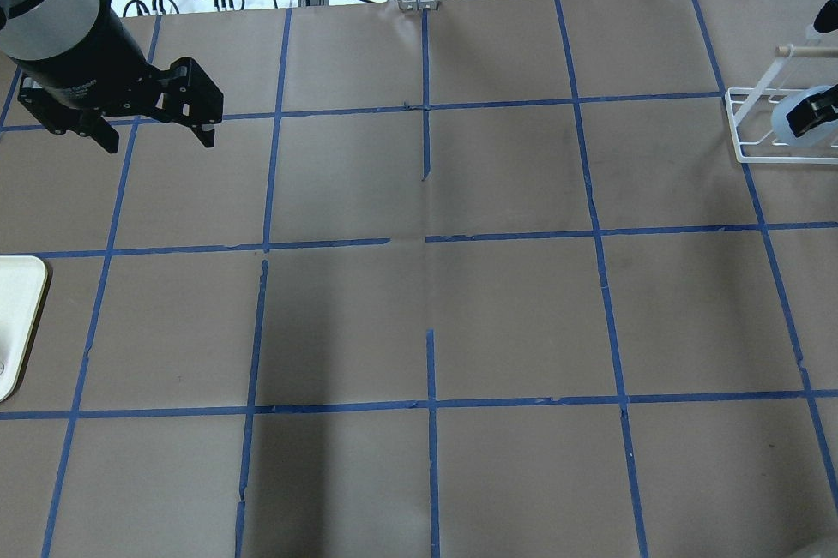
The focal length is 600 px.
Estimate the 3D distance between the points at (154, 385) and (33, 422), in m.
0.165
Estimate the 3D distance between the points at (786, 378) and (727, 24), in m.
0.605
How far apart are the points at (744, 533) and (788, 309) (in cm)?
29.9
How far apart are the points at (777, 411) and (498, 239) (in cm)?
42.0
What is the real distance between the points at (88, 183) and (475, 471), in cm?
73.8
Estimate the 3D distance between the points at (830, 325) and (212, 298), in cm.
85.0
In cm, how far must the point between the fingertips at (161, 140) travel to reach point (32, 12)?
21.2
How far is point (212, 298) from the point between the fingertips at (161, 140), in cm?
35.3
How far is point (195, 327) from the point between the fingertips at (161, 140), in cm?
36.1
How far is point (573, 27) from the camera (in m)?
1.038
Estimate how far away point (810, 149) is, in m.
0.909
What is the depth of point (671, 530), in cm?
71.3
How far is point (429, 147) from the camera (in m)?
0.950
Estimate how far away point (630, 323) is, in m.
0.817
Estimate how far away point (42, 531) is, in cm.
74.5
